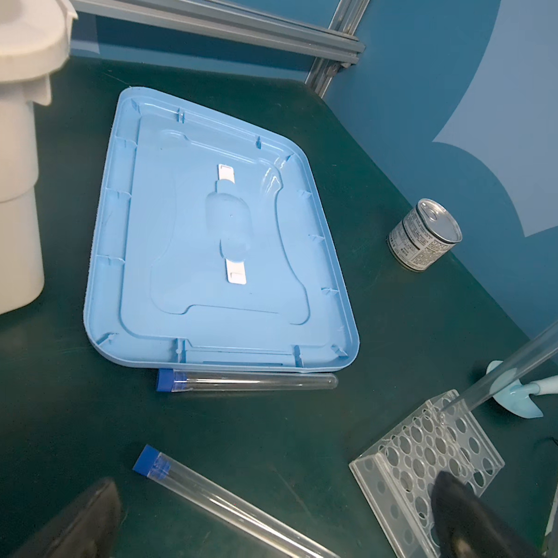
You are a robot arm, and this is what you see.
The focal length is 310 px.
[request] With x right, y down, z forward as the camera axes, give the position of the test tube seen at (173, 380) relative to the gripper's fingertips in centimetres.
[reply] (-7.2, -0.3, 13.5)
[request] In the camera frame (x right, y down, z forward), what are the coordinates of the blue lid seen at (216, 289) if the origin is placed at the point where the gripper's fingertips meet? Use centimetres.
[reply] (-5.2, -6.8, 19.4)
